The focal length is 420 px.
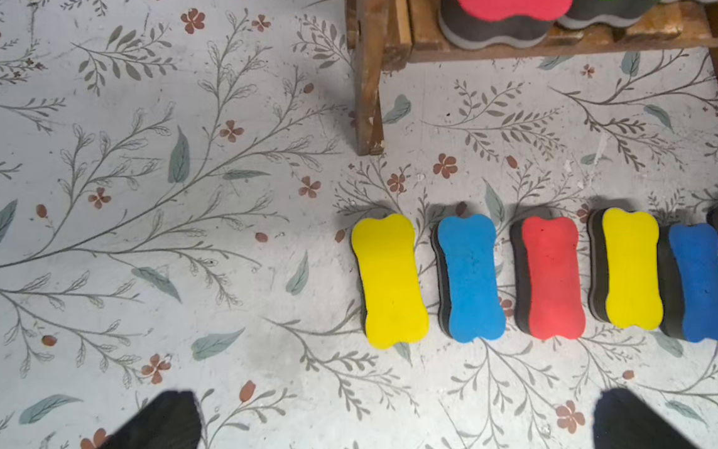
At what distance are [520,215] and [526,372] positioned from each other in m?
0.09

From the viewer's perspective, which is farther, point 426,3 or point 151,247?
point 151,247

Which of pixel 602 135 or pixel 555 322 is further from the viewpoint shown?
pixel 602 135

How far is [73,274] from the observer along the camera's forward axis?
0.27 m

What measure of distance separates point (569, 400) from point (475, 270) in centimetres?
10.1

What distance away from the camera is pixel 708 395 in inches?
10.90

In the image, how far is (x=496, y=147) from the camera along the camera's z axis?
11.28 inches

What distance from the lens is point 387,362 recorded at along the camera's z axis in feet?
0.89

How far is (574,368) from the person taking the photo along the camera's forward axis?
0.907ft

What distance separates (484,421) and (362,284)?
11.0 centimetres

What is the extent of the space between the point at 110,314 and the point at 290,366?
11.0 cm

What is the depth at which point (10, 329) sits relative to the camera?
10.47 inches

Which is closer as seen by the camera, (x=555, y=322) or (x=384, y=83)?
(x=555, y=322)

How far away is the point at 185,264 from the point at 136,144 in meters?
0.08

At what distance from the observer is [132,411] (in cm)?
26.6

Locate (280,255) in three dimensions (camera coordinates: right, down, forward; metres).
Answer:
(-0.048, 0.017, 0.275)

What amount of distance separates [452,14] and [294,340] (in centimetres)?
20.5

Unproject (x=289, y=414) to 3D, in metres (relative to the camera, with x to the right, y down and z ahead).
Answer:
(-0.040, 0.103, 0.268)

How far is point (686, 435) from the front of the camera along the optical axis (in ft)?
0.90

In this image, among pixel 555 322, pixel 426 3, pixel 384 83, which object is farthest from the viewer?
pixel 384 83

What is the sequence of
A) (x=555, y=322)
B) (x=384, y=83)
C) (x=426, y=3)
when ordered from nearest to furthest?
1. (x=426, y=3)
2. (x=555, y=322)
3. (x=384, y=83)

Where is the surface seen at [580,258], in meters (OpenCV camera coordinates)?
(0.151, 0.021, 0.282)

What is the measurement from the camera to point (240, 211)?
0.28 meters
